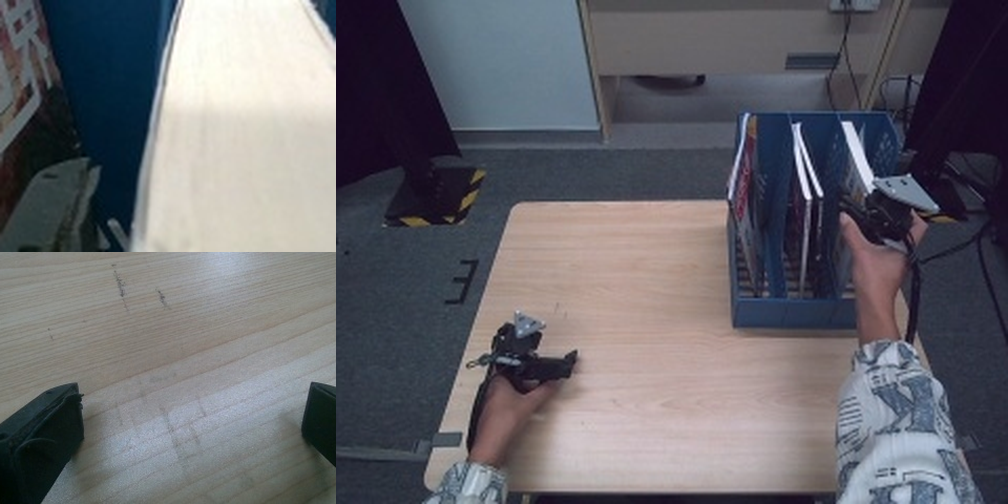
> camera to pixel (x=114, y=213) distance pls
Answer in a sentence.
It's about 252 mm away.
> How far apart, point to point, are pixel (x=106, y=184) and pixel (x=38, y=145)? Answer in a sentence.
The distance is about 67 mm.
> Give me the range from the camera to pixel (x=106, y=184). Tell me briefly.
Approximately 245 mm.
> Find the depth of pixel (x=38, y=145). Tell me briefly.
Roughly 183 mm.
